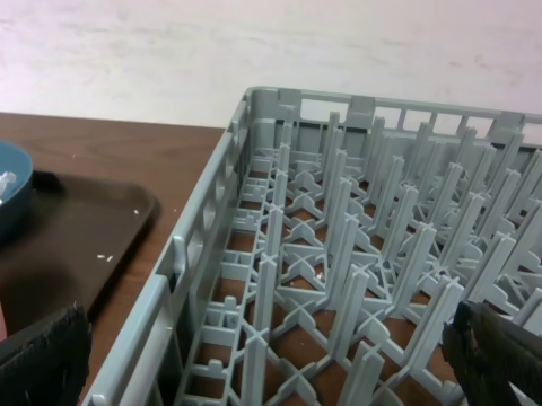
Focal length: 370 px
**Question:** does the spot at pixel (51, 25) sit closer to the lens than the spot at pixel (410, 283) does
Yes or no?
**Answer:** no

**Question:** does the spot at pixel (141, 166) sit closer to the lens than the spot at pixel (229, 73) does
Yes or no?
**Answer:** yes

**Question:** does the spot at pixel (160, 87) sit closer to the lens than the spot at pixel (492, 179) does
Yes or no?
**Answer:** no

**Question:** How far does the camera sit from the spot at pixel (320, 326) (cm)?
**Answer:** 29 cm, roughly.

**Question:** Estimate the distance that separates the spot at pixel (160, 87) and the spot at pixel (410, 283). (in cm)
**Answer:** Roughly 47 cm in a straight line.

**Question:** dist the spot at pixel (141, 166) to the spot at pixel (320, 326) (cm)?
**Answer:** Around 32 cm.

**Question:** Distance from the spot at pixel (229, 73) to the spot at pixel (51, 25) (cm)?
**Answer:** Straight line: 26 cm.

